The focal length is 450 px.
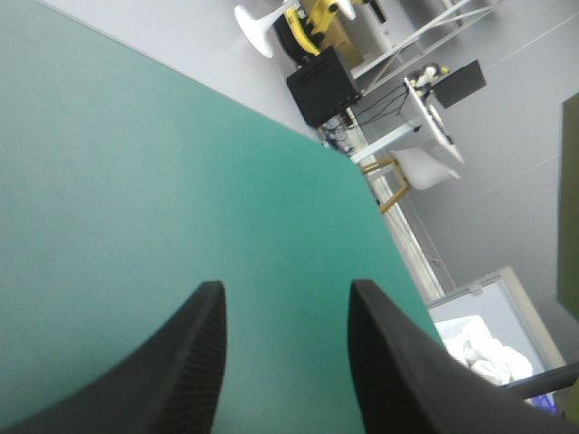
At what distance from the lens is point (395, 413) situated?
78 mm

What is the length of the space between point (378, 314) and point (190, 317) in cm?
4.0

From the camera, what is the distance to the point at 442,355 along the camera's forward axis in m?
0.079

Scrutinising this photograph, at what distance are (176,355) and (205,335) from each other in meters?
0.013

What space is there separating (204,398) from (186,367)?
0.021 m

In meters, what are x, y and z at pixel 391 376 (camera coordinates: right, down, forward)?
(0.019, 0.033, 0.081)

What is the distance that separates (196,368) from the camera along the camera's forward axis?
87 millimetres

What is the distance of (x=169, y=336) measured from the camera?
0.088m

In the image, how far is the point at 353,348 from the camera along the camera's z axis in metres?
0.111

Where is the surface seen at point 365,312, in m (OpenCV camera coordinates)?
(0.018, 0.026, 0.098)

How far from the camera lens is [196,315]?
96 millimetres

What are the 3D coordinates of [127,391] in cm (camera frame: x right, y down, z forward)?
(-2.4, 3.0, 6.9)

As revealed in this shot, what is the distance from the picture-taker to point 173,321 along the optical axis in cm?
9.1

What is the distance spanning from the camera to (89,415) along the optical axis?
6.3cm

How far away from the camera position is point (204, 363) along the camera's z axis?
0.307ft

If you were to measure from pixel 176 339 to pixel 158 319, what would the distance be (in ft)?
0.755
